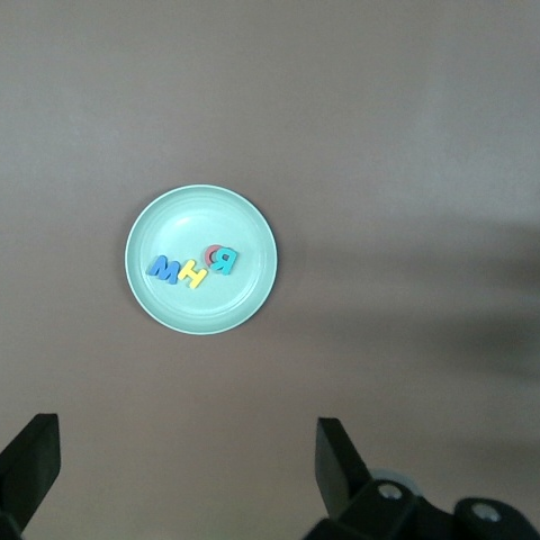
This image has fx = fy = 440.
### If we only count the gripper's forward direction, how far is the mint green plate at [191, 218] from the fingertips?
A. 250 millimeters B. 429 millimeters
B. 429 millimeters

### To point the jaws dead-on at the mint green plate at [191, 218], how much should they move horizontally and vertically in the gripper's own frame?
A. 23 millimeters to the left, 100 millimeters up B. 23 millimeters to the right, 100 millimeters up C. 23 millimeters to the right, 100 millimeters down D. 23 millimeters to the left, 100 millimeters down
A. 23 millimeters to the left, 100 millimeters up

